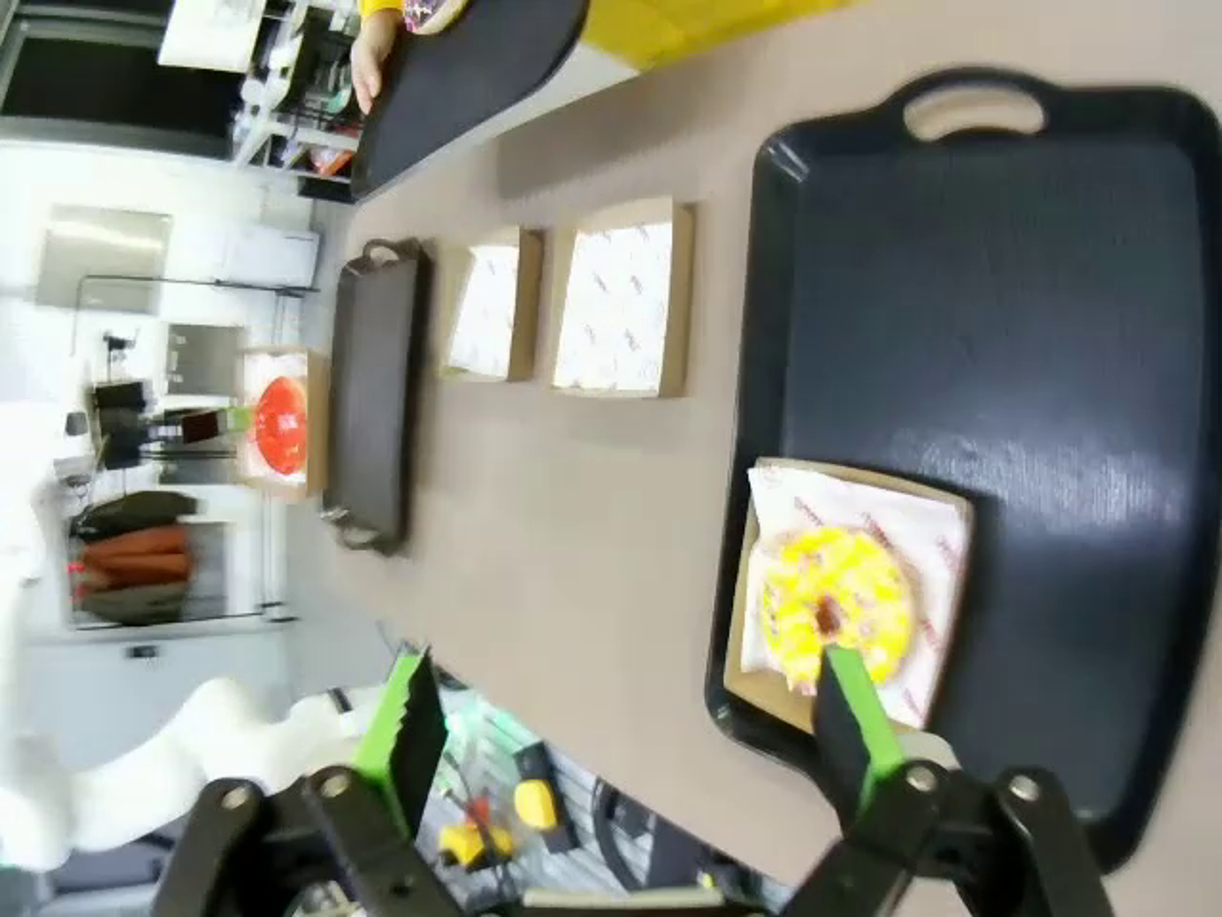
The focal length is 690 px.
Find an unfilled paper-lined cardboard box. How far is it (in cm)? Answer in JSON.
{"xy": [652, 211], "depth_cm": 49.0}
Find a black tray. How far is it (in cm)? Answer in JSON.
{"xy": [384, 291], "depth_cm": 88.1}
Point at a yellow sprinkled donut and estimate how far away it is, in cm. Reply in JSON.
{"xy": [833, 587], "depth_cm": 35.8}
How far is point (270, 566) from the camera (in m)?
3.916
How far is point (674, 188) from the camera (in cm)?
49.7
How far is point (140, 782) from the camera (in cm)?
63.6
